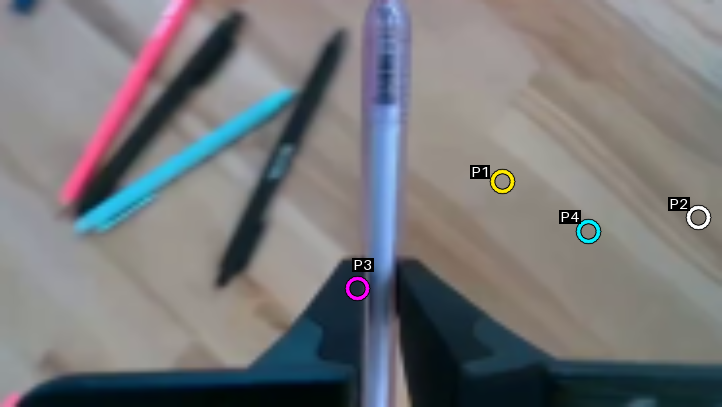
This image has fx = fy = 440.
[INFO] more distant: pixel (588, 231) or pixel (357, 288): pixel (588, 231)
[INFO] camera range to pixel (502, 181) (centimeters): 21.1
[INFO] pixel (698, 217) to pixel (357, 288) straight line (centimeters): 18.8
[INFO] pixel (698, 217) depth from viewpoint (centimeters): 20.0
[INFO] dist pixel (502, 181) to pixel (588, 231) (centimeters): 4.5
